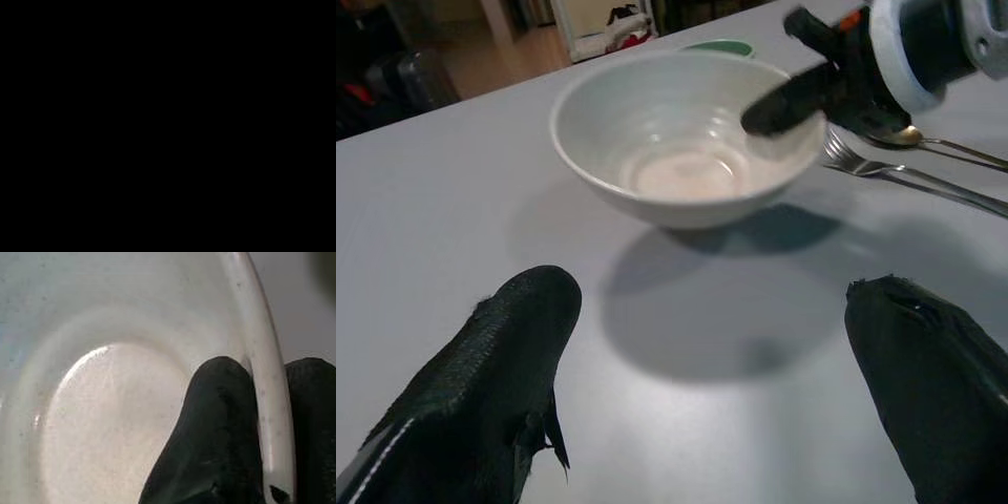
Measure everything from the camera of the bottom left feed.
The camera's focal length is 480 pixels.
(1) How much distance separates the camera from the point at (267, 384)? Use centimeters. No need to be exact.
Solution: 7 centimeters.
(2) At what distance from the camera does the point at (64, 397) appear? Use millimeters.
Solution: 161 millimeters.
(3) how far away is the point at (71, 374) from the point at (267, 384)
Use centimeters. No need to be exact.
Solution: 10 centimeters.
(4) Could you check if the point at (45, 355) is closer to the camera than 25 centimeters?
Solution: Yes.
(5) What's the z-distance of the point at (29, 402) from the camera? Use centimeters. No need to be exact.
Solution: 17 centimeters.
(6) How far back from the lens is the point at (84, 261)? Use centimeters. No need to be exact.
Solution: 15 centimeters.
